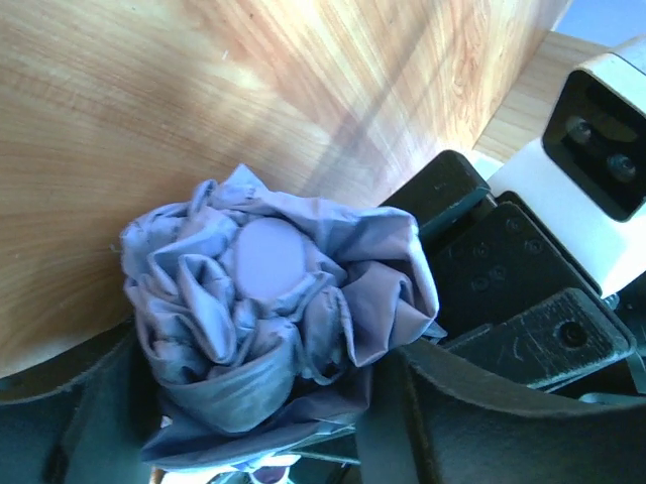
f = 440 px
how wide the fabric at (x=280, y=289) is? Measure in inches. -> 2.7 in
